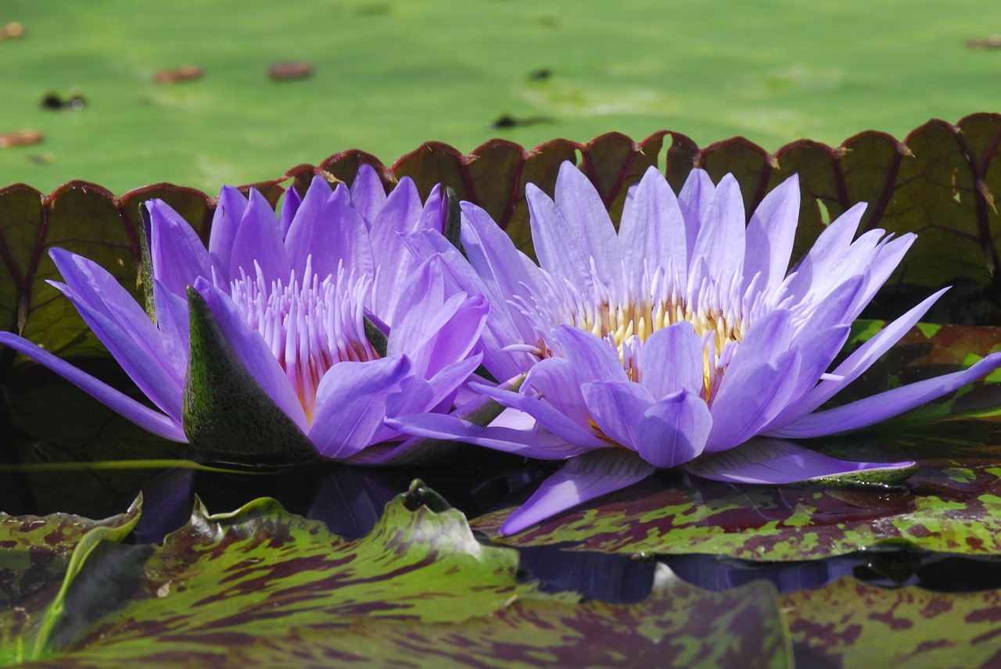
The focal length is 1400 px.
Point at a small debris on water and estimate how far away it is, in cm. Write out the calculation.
Pixel: (518, 121)
Endpoints: (490, 123), (554, 119)
Span in the image = √((554 - 490)² + (123 - 119)²) = 64 px
True span ≈ 2.9 cm
Depth = focal length · true span / span in the image = 1400 · 2.9 / 64 = 63.4 cm
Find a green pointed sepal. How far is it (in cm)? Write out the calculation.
Pixel: (232, 403)
Endpoints: (188, 287), (270, 463)
Span in the image = √((270 - 188)² + (463 - 287)²) = 194 px
True span ≈ 4.9 cm
Depth = focal length · true span / span in the image = 1400 · 4.9 / 194 = 35.4 cm
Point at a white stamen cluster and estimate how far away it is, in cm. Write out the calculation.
Pixel: (650, 313)
Endpoints: (515, 305), (783, 305)
Span in the image = 783 - 515 = 268 px
True span ≈ 7.7 cm
Depth = focal length · true span / span in the image = 1400 · 7.7 / 268 = 40.2 cm
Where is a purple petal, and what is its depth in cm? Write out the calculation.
Pixel: (785, 465)
Endpoints: (683, 465), (913, 467)
Span in the image = √((913 - 683)² + (467 - 465)²) = 230 px
True span ≈ 5.9 cm
Depth = focal length · true span / span in the image = 1400 · 5.9 / 230 = 35.9 cm
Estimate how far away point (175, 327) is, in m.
0.36
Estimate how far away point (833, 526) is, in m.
0.34
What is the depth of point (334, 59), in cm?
73.7
